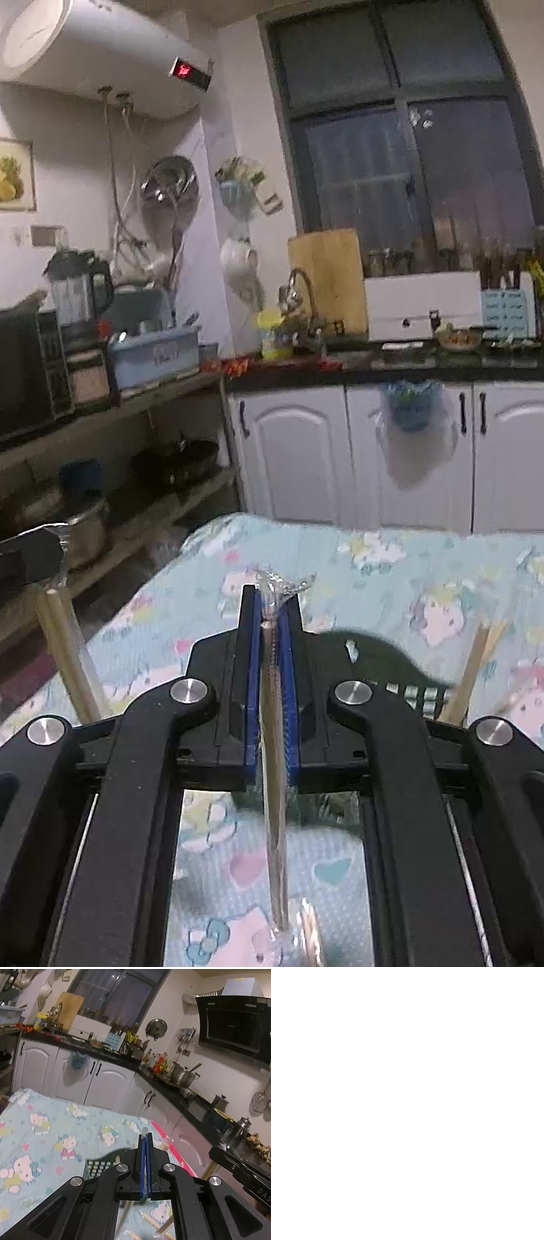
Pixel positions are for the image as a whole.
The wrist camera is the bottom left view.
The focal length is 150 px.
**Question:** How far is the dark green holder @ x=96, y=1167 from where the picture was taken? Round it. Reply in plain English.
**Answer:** Judging by eye, the dark green holder @ x=96, y=1167 is 0.30 m from the camera.

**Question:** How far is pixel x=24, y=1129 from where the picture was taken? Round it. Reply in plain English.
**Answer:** Judging by eye, pixel x=24, y=1129 is 0.38 m from the camera.

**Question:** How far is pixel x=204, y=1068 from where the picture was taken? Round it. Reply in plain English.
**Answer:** Judging by eye, pixel x=204, y=1068 is 1.42 m from the camera.

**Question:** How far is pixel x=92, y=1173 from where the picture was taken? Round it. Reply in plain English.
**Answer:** Judging by eye, pixel x=92, y=1173 is 0.31 m from the camera.

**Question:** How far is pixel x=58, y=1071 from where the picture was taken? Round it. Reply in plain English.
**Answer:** Judging by eye, pixel x=58, y=1071 is 1.24 m from the camera.

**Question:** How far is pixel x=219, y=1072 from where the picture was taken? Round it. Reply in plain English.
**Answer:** Judging by eye, pixel x=219, y=1072 is 1.25 m from the camera.

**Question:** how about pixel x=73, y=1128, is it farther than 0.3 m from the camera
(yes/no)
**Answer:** yes

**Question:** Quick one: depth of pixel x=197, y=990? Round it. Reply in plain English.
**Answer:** The range from the camera to pixel x=197, y=990 is 1.68 m.

